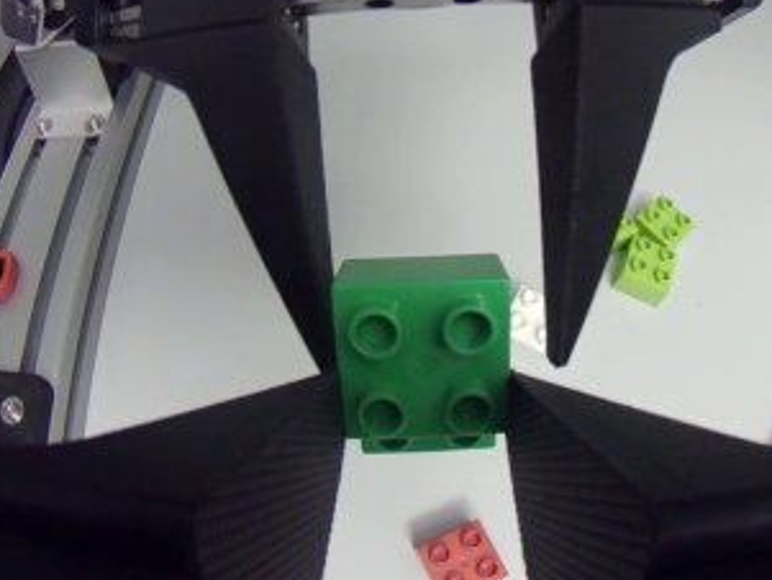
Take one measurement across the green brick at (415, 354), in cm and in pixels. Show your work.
Physical size ≈ 3.3 cm
Edge pixels: (336, 357), (508, 351)
Size in the image = √((508 − 336)² + (357 − 351)²) = 172 px
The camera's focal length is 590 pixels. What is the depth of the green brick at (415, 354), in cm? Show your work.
Depth = focal length × physical size / size in the image = 590 × 3.3 / 172 = 11.3 cm
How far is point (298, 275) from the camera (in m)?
0.114
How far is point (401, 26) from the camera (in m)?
0.456
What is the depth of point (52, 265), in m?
0.267
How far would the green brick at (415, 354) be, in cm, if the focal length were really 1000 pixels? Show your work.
Depth = focal length × physical size / size in the image = 1000 × 3.3 / 172 = 19.2 cm
